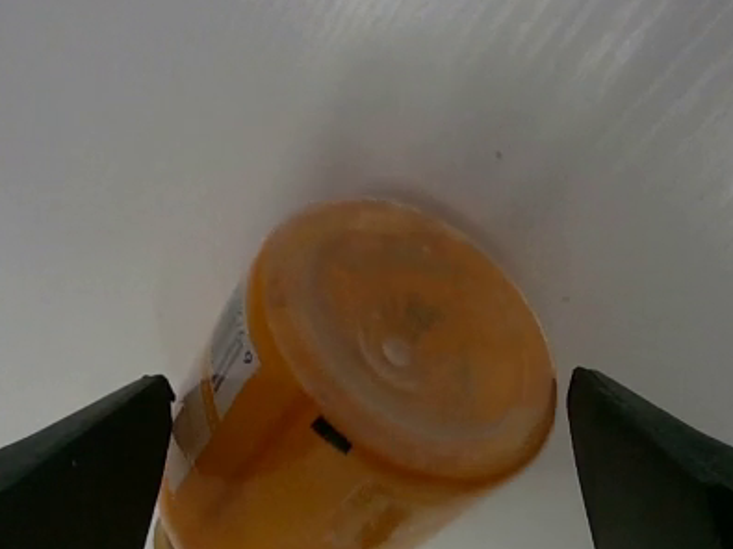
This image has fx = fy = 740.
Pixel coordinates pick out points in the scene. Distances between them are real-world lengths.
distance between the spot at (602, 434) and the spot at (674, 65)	8 cm.
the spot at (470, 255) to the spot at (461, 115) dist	3 cm.
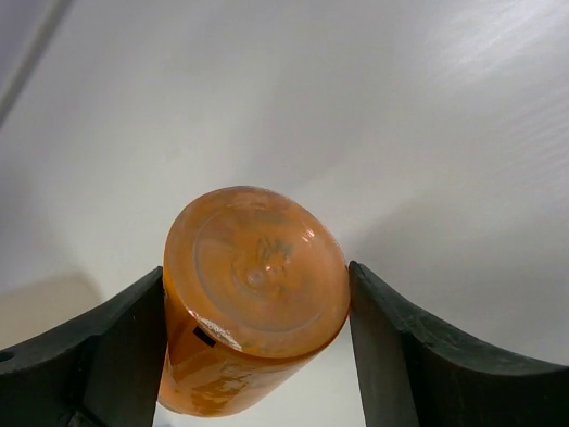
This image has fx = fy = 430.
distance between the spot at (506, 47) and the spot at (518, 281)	14 cm.
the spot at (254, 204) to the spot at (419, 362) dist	8 cm.
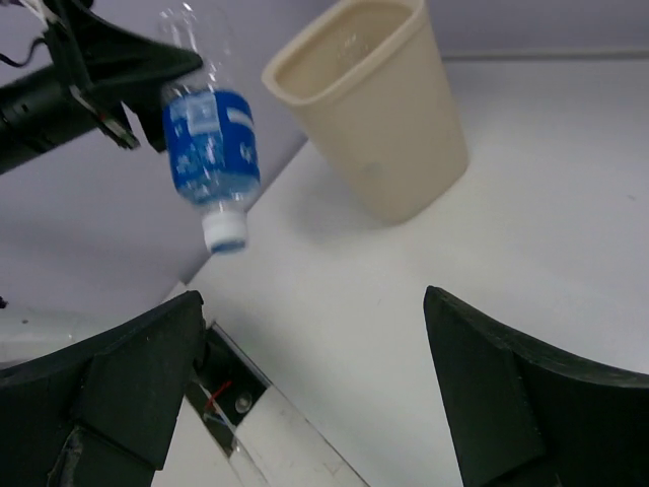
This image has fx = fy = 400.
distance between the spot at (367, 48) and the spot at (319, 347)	46 cm.
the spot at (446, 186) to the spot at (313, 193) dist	29 cm.
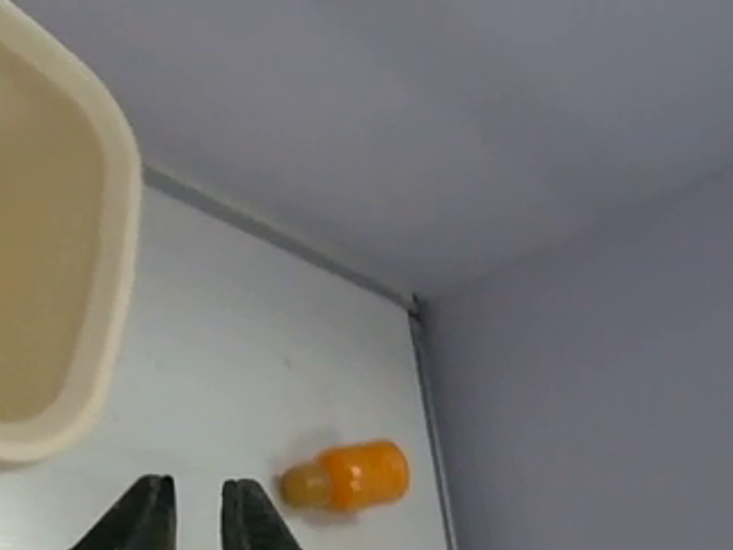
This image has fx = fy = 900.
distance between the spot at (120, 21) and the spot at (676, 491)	69 cm.
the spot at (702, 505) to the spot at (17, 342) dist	74 cm.
